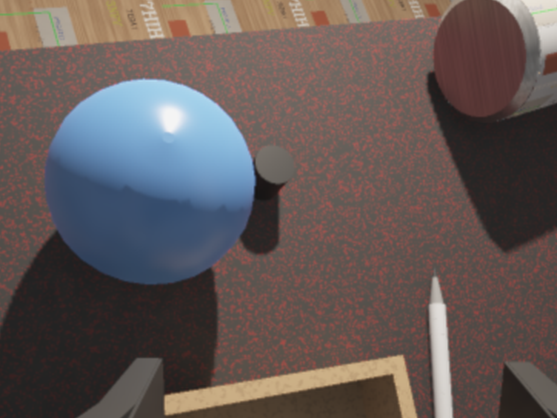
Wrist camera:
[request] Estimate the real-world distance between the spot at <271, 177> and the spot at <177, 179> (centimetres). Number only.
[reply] 7.1
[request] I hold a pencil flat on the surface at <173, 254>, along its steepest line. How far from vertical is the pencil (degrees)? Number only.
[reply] 28
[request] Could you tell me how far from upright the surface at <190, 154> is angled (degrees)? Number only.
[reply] 79
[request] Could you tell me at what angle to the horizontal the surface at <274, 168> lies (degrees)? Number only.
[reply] 0
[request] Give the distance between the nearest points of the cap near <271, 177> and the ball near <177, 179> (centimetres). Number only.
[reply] 1.4
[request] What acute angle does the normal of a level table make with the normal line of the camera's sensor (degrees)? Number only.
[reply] 28
